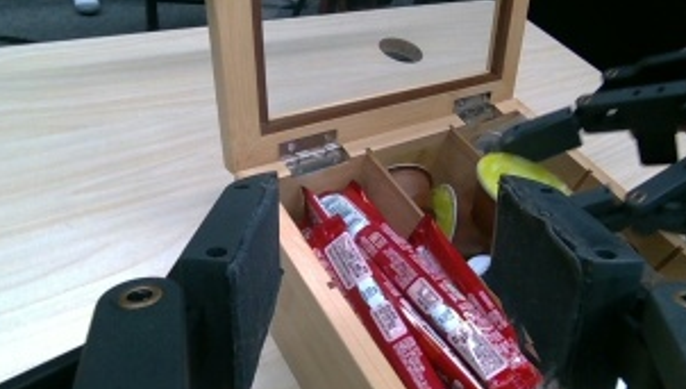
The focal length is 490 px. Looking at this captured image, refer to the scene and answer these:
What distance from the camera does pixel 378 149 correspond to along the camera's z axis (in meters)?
0.29

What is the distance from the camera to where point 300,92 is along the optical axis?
0.879ft

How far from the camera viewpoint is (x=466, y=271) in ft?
0.79

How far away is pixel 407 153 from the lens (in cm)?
31.1

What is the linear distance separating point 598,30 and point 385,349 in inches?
40.07

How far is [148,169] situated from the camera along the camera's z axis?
34.1cm

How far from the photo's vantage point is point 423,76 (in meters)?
0.32

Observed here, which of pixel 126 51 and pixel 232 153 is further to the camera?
pixel 126 51

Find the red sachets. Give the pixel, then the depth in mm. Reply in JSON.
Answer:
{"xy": [412, 315], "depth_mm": 224}

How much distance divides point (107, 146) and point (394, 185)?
0.21 m

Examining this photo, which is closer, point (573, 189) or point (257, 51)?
point (257, 51)

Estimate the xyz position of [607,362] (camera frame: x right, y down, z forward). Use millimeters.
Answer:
(42, 27, 77)

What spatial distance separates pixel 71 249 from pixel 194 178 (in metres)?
0.09

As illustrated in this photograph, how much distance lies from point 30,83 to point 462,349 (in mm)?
365

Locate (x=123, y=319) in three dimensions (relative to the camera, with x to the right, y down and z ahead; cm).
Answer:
(-2.9, 1.6, 6.5)

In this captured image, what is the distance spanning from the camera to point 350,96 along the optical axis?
0.952 ft

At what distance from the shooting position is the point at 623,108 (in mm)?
238

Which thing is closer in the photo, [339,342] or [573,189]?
[339,342]
